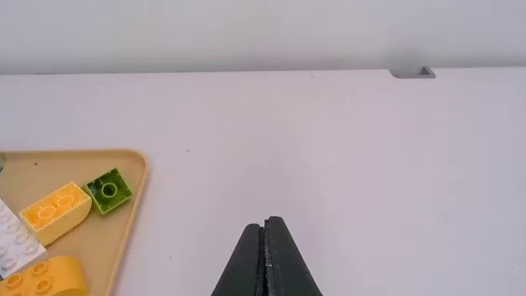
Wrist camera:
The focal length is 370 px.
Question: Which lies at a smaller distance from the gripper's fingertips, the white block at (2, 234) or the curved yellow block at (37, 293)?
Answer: The curved yellow block.

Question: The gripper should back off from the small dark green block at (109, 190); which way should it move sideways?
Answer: Right.

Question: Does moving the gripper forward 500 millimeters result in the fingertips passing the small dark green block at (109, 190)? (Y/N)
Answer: Y.

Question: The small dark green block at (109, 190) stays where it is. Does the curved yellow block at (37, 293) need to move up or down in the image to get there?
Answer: Up.

